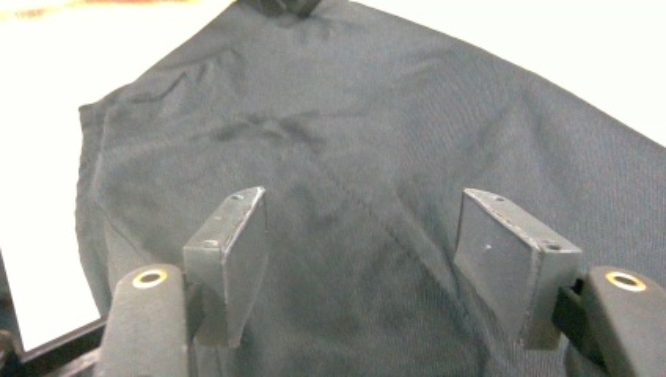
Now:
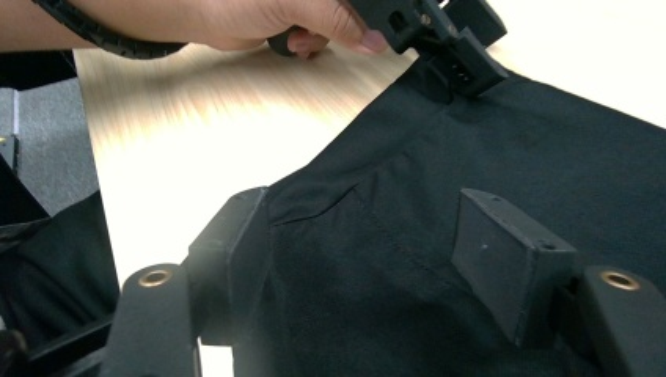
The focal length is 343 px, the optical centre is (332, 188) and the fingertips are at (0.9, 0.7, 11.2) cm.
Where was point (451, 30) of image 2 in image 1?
out of view
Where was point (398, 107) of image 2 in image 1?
[234, 19]
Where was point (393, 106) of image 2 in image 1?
[230, 17]
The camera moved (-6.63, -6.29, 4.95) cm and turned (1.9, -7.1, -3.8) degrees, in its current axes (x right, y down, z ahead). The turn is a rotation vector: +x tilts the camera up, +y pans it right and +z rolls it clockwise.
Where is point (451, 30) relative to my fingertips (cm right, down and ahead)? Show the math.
In image 1: out of view, so can't triangulate
Depth by eye ≈ 17.0 cm
Right of the camera = (x − centre x) × depth ÷ focal length = (451 − 332) × 17.0 ÷ 343 = 5.9 cm
Down from the camera = (y − centre y) × depth ÷ focal length = (30 − 188) × 17.0 ÷ 343 = -7.8 cm
Offset = (right, down, depth) − fingertips = (5.9, -7.8, 17.0) − (0.9, 0.7, 11.2) = (5.0, -8.5, 5.8) cm
Is that point where the fingertips would close? no
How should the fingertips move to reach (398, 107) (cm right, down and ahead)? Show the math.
In image 1: (234, 19)
Lens distortion: small
Without the rotation = (234, 19) rotated by (-1.9, 7.1, 3.8) degrees = (290, 32)
Parallax in x = 290 − 398 = -108 px
Pixels from centre = 290 − 332 = -42 px
Depth = (focal length × move right − pixels from centre × move ahead) ÷ parallax = (343 × (-6.63) − (-42) × 4.95) ÷ (-108) = (-2274.09 − (-207.9)) ÷ (-108) = -2066.19 ÷ (-108) = 19.1 cm
Right of the camera = (x − centre x) × depth ÷ focal length = (398 − 332) × 19.1 ÷ 343 = 3.7 cm
Down from the camera = (y − centre y) × depth ÷ focal length = (107 − 188) × 19.1 ÷ 343 = -4.5 cm
Offset = (right, down, depth) − fingertips = (3.7, -4.5, 19.1) − (0.9, 0.7, 11.2) = (2.8, -5.2, 7.9) cm
Is that point where the fingertips would close? no
